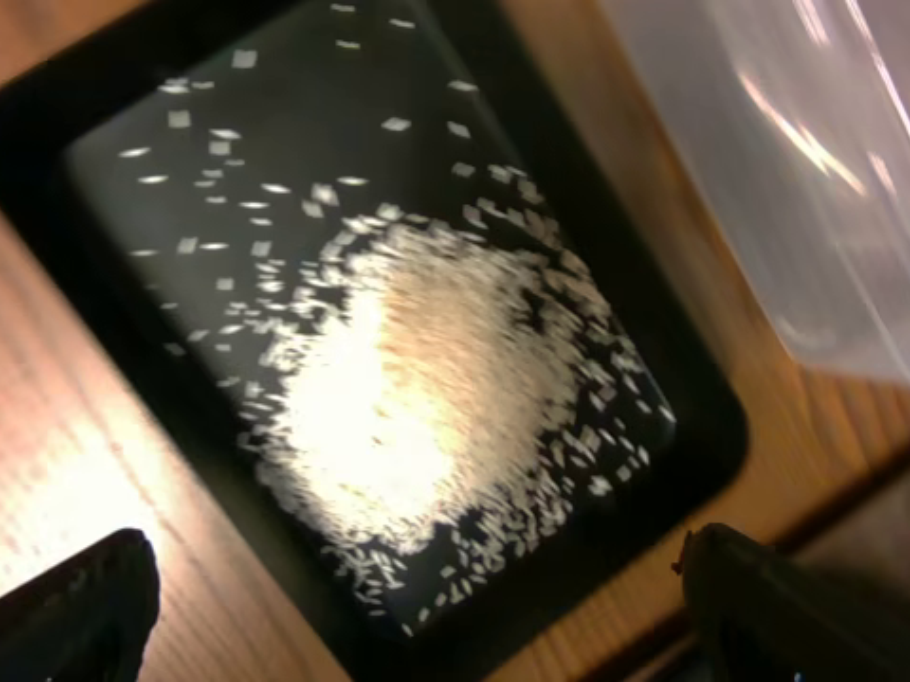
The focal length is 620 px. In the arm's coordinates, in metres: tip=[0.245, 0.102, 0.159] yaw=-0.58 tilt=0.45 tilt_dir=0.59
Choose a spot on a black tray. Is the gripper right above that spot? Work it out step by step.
Black tray: pixel (14, 154)
Going straight down, the gripper lands at: (338, 406)
Offset right in the image ~ -0.115 m
Offset up in the image ~ 0.094 m
Image right, in the arm's axes = (cos(yaw), sin(yaw)) = (cos(-0.58), sin(-0.58)) = (0.836, -0.548)
Image up, in the arm's axes = (-sin(yaw), cos(yaw)) = (0.548, 0.836)
Move = offset right * image right + offset up * image up = -0.115 * (0.836, -0.548) + 0.094 * (0.548, 0.836) = (-0.045, 0.142) m
Target = tip + move = (0.245, 0.102) + (-0.045, 0.142) = (0.200, 0.244) m
Distance to move = sqrt((-0.045)**2 + 0.142**2) = 0.149 m
Lined up (within 0.02 m)? 0.149 >= 0.02, so no
